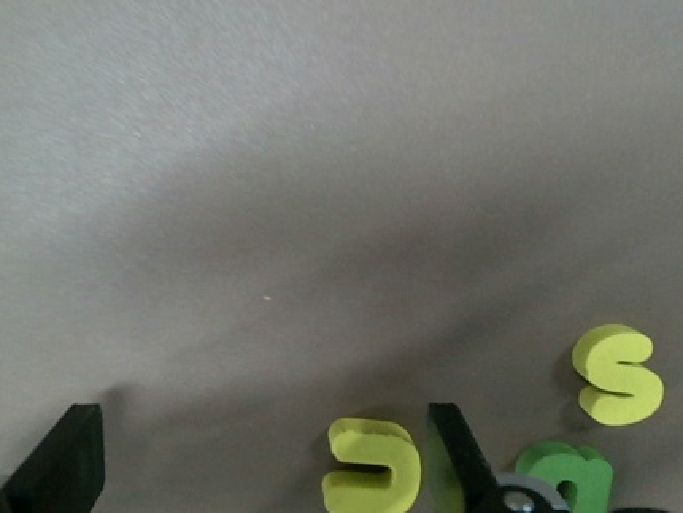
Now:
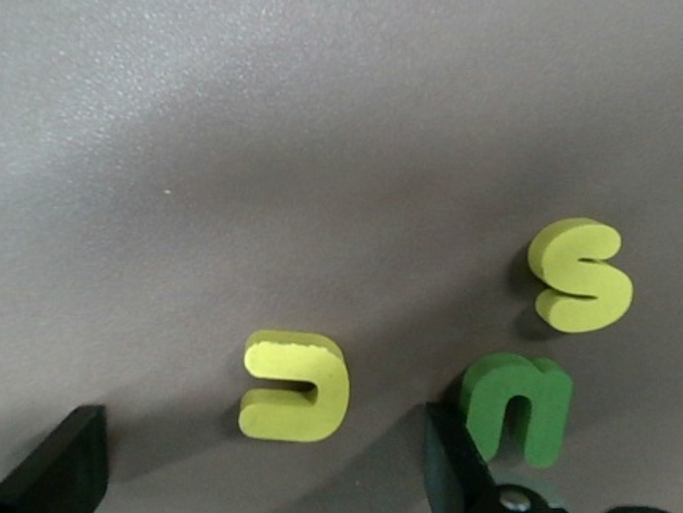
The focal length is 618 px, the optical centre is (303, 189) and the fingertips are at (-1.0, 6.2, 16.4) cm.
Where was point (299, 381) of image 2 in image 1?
[377, 466]
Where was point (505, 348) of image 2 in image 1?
[554, 437]
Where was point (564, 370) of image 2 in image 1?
[605, 459]
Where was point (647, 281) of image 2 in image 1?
[676, 383]
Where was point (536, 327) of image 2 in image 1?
[580, 420]
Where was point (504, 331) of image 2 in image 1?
[552, 421]
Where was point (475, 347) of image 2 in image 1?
[527, 435]
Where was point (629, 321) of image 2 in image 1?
[661, 419]
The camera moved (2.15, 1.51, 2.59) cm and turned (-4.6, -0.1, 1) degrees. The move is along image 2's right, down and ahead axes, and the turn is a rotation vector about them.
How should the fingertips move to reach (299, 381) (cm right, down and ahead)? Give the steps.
In image 1: (377, 466)
Lens distortion: small
Corrected for the turn = (377, 466) rotated by (4.6, 0.1, -1) degrees = (380, 407)
Disparity in x = 380 - 299 = 81 px
Pixels from centre = 380 - 303 = 77 px
Depth = (focal length · move right - pixels from centre · move ahead) / disparity = (618 · 2.15 - 77 · 2.59) / 81 = (1328.7 - 199.43) / 81 = 1129.27 / 81 = 13.9 cm
Right of the camera = (x - centre x) · depth / focal length = (299 - 303) · 13.9 / 618 = -0.1 cm
Down from the camera = (y - centre y) · depth / focal length = (381 - 189) · 13.9 / 618 = 4.3 cm
From the fingertips = (right, down, depth) - fingertips = (-0.1, 4.3, 13.9) - (-1.0, 6.2, 16.4) = (0.9, -1.9, -2.5) cm
Between the fingers? no
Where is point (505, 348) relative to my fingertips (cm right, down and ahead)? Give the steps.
In image 1: (554, 437)
Lens distortion: small
Corrected for the turn = (554, 437) rotated by (4.6, 0.1, -1) degrees = (552, 377)
Disparity in x = 552 - 505 = 47 px
Pixels from centre = 552 - 303 = 249 px
Depth = (focal length · move right - pixels from centre · move ahead) / disparity = (618 · 2.15 - 249 · 2.59) / 47 = (1328.7 - 644.91) / 47 = 683.79 / 47 = 14.5 cm
Right of the camera = (x - centre x) · depth / focal length = (505 - 303) · 14.5 / 618 = 4.7 cm
Down from the camera = (y - centre y) · depth / focal length = (348 - 189) · 14.5 / 618 = 3.7 cm
From the fingertips = (right, down, depth) - fingertips = (4.7, 3.7, 14.5) - (-1.0, 6.2, 16.4) = (5.7, -2.5, -1.9) cm
Between the fingers? no
